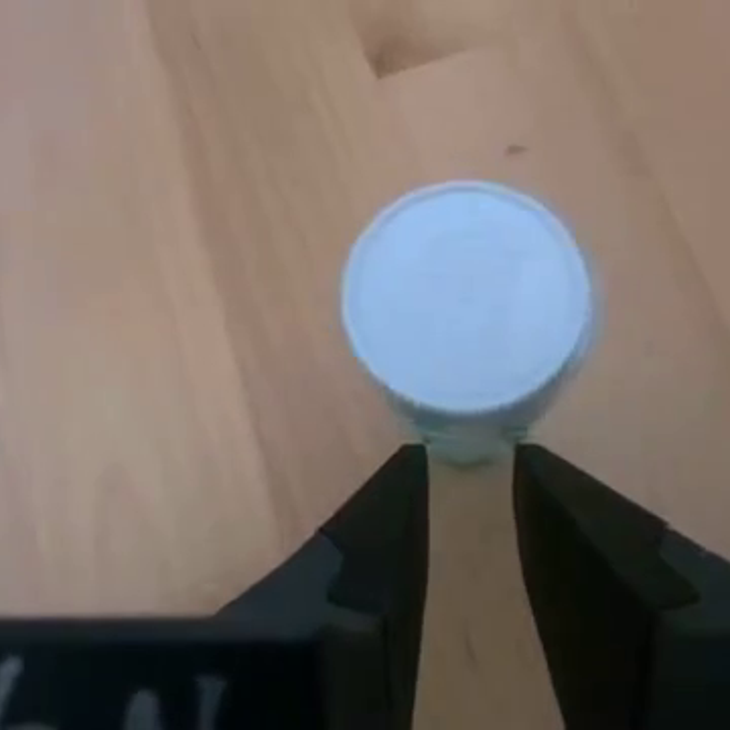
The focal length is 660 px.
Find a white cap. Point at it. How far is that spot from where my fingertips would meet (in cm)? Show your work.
Where the fingertips would meet: at (477, 477), depth: about 10.9 cm
White cap: at (465, 282), depth: about 7.0 cm
Forward = object depth - fingertip depth = 7.0 - 10.9 = -3.9 cm
Right of the fingertips: about -0.5 cm
Down from the fingertips: about -2.7 cm
Distance = sqrt(forward^2 + right^2 + down^2) = sqrt((-3.9)^2 + (-0.5)^2 + (-2.7)^2) = 4.8 cm
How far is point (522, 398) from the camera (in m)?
0.067
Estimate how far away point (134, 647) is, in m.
0.034
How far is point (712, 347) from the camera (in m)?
0.131
